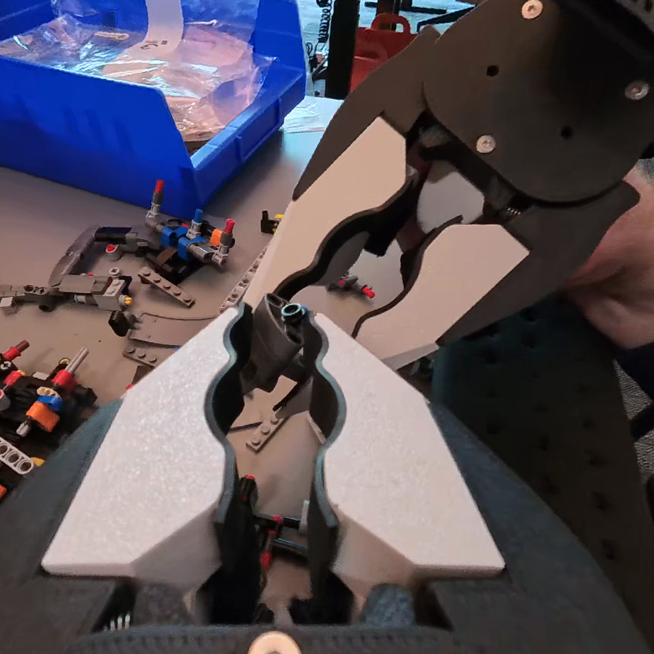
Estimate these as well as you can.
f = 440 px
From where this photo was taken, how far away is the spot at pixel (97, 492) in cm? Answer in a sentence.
The camera sees the spot at pixel (97, 492) at a depth of 6.8 centimeters.
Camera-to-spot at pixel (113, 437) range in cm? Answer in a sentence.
The depth of the spot at pixel (113, 437) is 7.9 centimeters.
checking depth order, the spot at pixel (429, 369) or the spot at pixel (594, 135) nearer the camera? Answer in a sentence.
Between the spot at pixel (429, 369) and the spot at pixel (594, 135), the one more in the foreground is the spot at pixel (594, 135).
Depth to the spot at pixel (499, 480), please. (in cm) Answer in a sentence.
The range from the camera to the spot at pixel (499, 480) is 7.8 centimeters.
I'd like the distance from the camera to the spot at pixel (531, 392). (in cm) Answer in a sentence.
Looking through the camera, the spot at pixel (531, 392) is about 24.3 centimeters away.
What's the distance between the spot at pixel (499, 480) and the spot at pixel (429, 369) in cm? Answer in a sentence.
The estimated distance from the spot at pixel (429, 369) to the spot at pixel (499, 480) is 19.3 centimeters.
